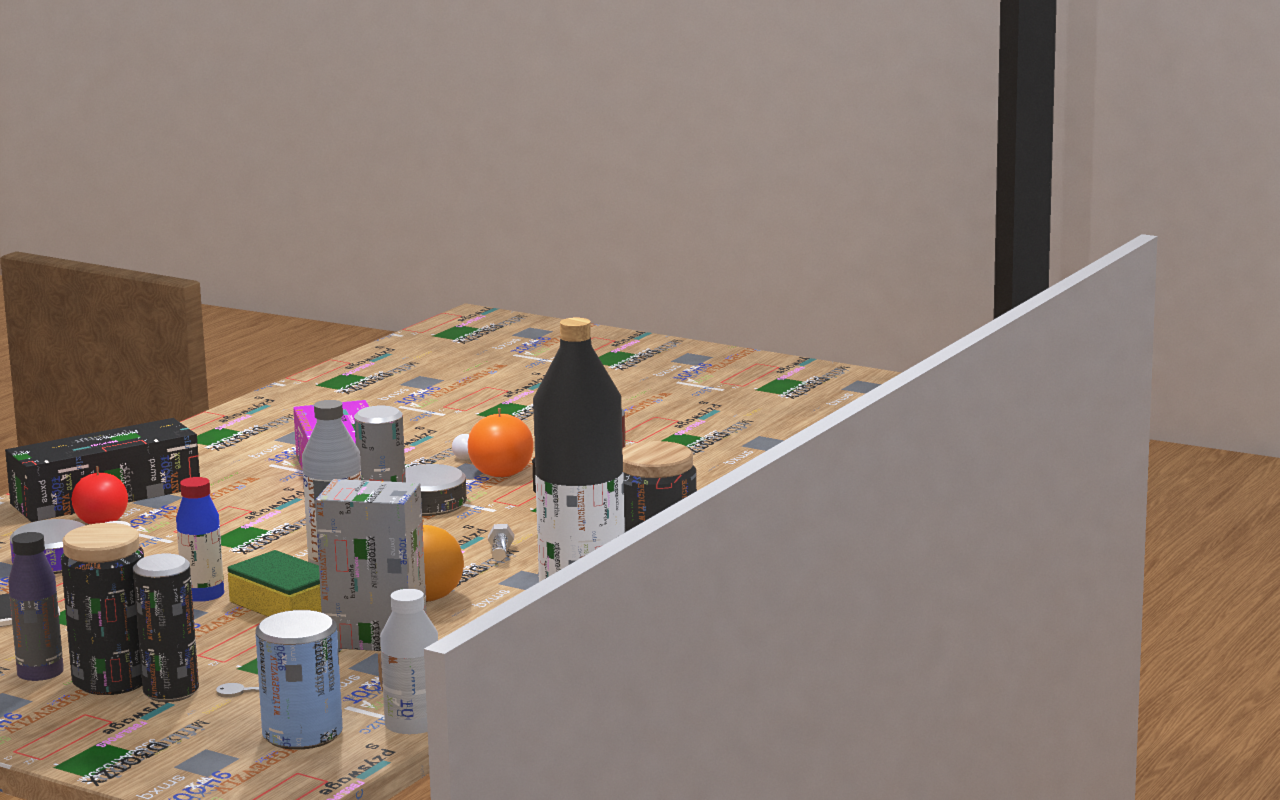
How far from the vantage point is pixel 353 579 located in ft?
8.845

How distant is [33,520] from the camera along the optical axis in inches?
121.53

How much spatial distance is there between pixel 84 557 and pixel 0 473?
3173 millimetres

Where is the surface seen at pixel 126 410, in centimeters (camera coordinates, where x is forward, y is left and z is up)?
(488.3, 91.4, -1.9)

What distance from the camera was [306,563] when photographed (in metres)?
2.837

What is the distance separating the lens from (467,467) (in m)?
3.237

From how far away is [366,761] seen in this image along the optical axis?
2474 mm

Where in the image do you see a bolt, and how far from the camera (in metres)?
(500, 540), 2.947 metres

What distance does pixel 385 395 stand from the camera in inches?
138.17

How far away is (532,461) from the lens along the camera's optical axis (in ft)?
10.307

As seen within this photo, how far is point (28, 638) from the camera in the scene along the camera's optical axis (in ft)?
8.688

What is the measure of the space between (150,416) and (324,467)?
2.055m

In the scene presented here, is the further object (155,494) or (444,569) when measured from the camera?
(155,494)

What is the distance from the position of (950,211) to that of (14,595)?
3.446 m

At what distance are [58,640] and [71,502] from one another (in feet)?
1.512

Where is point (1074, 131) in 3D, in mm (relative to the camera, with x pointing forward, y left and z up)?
(5609, -889, 549)

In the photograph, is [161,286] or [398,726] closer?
[398,726]

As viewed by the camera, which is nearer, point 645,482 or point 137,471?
point 645,482
